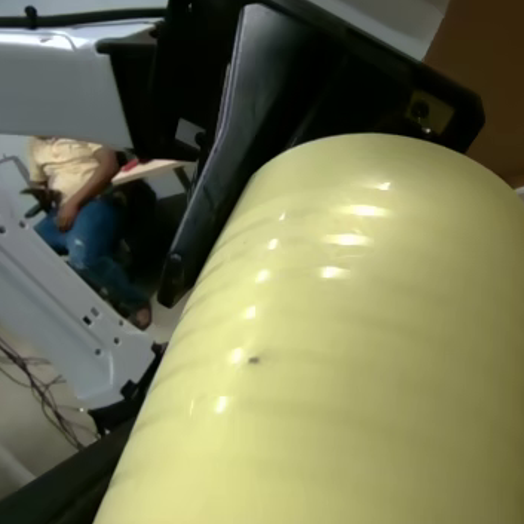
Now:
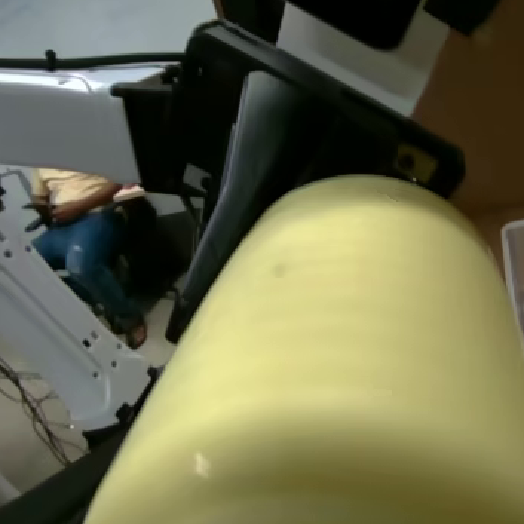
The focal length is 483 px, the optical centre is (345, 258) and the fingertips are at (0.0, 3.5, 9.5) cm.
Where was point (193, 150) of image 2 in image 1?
[186, 103]
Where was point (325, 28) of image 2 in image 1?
out of view
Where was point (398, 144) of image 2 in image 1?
[411, 90]
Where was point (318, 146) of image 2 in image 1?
[321, 88]
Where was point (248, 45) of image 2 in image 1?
out of view
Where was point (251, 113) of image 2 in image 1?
[248, 49]
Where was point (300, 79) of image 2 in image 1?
[302, 13]
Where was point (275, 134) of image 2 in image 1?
[275, 73]
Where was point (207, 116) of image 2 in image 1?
[199, 61]
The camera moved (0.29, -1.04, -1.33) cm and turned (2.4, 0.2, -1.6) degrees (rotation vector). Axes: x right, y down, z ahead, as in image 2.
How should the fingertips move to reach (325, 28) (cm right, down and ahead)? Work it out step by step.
In image 1: out of view, so can't triangulate
Depth by eye ≈ 15.1 cm
Right of the camera = (x − centre x) × depth ÷ focal length = (325 − 345) × 15.1 ÷ 483 = -0.6 cm
Down from the camera = (y − centre y) × depth ÷ focal length = (28 − 258) × 15.1 ÷ 483 = -7.2 cm
From the fingertips = (right, down, depth) − fingertips = (-0.6, -7.2, 15.1) − (0.0, 3.5, 9.5) = (-0.6, -10.7, 5.6) cm
Is that point where the fingertips would close? no
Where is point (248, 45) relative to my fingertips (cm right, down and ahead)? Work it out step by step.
In image 1: out of view, so can't triangulate
Depth by eye ≈ 15.0 cm
Right of the camera = (x − centre x) × depth ÷ focal length = (248 − 345) × 15.0 ÷ 483 = -3.0 cm
Down from the camera = (y − centre y) × depth ÷ focal length = (45 − 258) × 15.0 ÷ 483 = -6.6 cm
From the fingertips = (right, down, depth) − fingertips = (-3.0, -6.6, 15.0) − (0.0, 3.5, 9.5) = (-3.0, -10.1, 5.5) cm
Is that point where the fingertips would close? no
